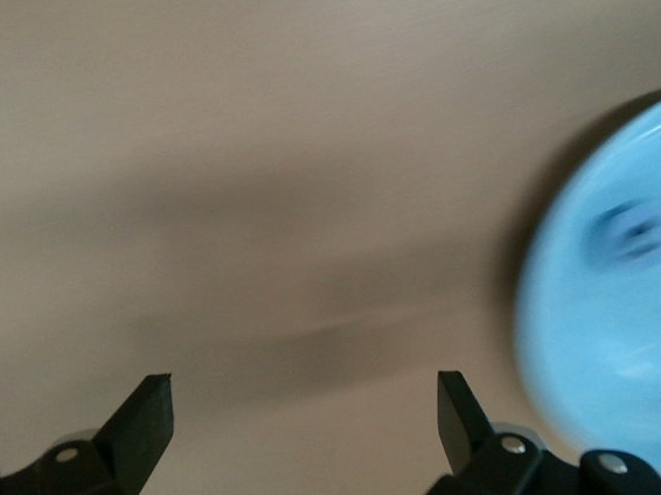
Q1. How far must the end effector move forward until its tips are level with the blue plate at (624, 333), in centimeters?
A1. 5.2 centimeters

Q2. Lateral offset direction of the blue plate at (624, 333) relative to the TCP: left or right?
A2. Right

